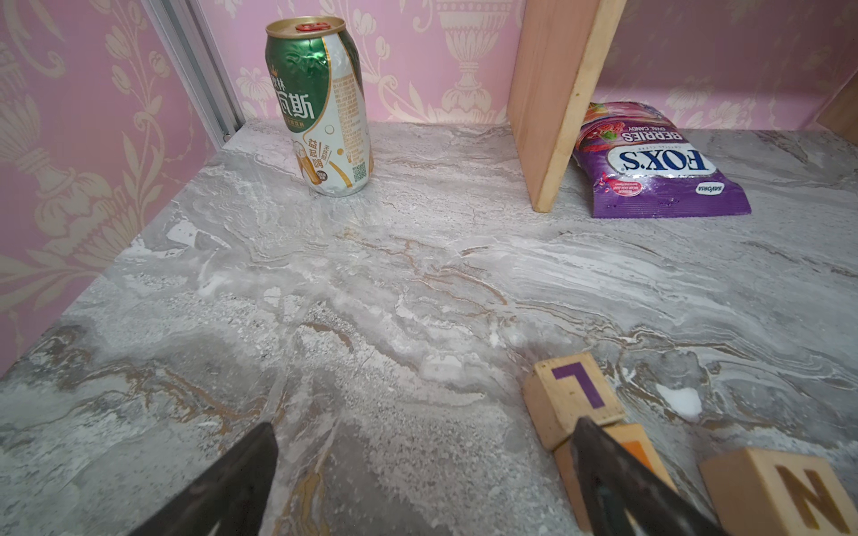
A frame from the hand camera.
how far ahead along the gripper direction is the purple candy bag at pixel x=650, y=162
No need to be exact.
Answer:
21 centimetres
Still short of the green can after the jaws advance 30 centimetres straight ahead? (yes/no)
Answer:
no
What lateral offset separates the purple candy bag from the gripper's fingertips? No need to be exact.
Answer:
19 centimetres to the right
Does the robot need to move its hand up or down, as its camera sees things, to point at the green can?
Answer:
up
